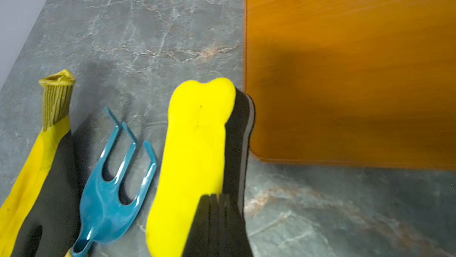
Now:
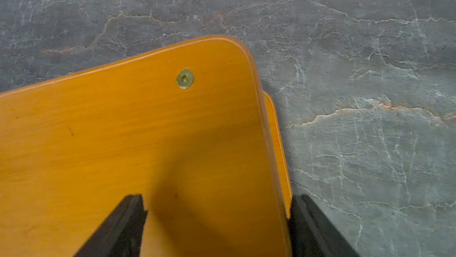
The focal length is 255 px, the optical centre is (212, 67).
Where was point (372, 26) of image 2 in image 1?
out of view
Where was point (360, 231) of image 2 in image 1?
out of view
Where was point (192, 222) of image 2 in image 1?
moved
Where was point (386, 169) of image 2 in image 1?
out of view
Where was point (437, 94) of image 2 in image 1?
out of view
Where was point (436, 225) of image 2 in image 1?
out of view
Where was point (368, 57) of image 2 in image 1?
out of view
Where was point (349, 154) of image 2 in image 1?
out of view
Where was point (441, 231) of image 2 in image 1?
out of view
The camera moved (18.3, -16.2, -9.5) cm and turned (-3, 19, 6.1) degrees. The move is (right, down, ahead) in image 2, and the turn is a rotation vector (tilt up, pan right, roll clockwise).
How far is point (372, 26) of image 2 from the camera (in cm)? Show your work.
In image 1: out of view, so can't triangulate
Depth: about 23.3 cm
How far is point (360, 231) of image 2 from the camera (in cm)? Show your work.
In image 1: out of view, so can't triangulate
Depth: about 20.1 cm
